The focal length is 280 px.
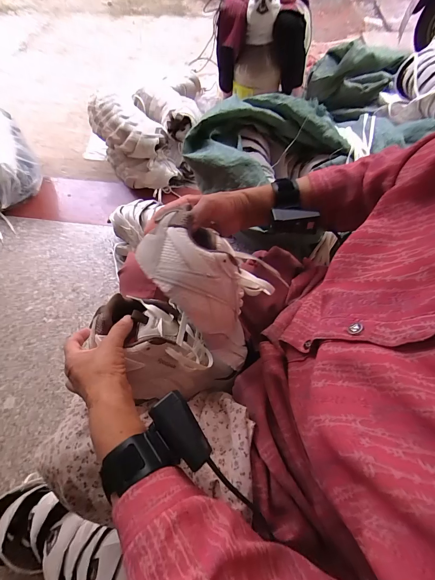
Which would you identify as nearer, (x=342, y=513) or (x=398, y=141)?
(x=342, y=513)

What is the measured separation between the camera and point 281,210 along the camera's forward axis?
0.394 meters

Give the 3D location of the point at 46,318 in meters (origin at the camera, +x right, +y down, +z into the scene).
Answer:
(-0.538, 0.089, 0.887)

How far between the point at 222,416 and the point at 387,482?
0.234 meters

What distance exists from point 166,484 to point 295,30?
1.516 meters

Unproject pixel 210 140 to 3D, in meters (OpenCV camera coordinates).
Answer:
(-0.017, -0.351, 0.661)

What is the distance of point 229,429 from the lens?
35.9 centimetres

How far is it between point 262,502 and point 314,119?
30.92 inches

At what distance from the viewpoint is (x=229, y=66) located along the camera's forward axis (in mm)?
1215

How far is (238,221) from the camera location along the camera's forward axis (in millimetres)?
417

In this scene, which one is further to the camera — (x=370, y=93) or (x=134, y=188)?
(x=370, y=93)

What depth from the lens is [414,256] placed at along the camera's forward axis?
0.793 ft

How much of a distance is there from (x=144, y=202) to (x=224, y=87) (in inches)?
31.21

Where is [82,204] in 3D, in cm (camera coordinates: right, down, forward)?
(-53.4, -33.8, 111.2)

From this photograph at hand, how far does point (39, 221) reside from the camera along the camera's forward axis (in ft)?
3.542

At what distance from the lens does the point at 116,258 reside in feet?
3.106

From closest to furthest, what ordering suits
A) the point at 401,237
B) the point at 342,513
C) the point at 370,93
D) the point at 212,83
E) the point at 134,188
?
the point at 342,513 < the point at 401,237 < the point at 134,188 < the point at 370,93 < the point at 212,83

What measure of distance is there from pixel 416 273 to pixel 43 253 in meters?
1.112

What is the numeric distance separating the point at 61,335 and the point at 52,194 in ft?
2.087

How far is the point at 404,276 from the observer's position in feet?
0.791

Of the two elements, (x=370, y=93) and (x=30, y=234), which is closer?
(x=30, y=234)

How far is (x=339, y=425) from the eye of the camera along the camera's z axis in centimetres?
21.4

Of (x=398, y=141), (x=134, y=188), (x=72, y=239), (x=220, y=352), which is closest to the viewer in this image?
(x=220, y=352)
